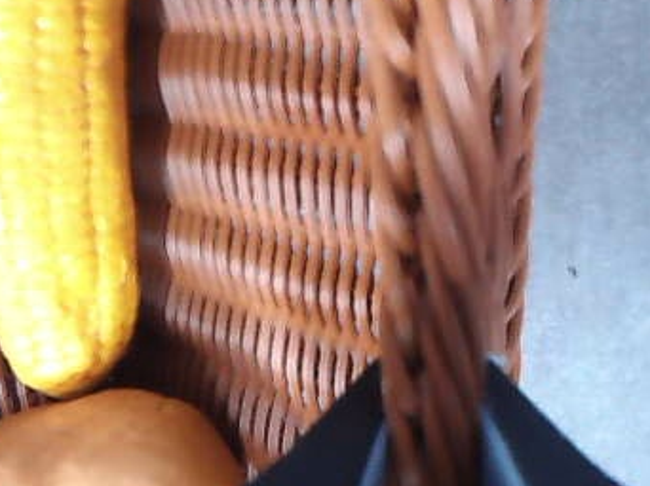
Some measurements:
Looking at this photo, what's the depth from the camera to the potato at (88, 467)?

Close to 203 mm.

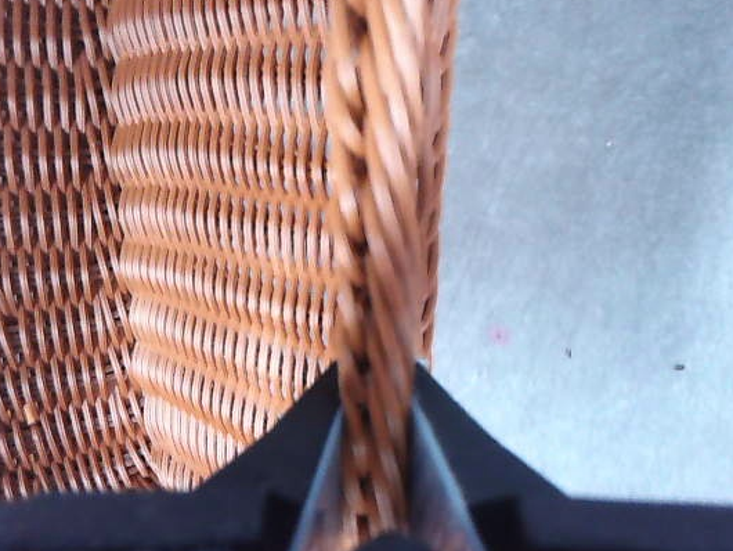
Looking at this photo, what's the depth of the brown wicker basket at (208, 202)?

Close to 215 mm.

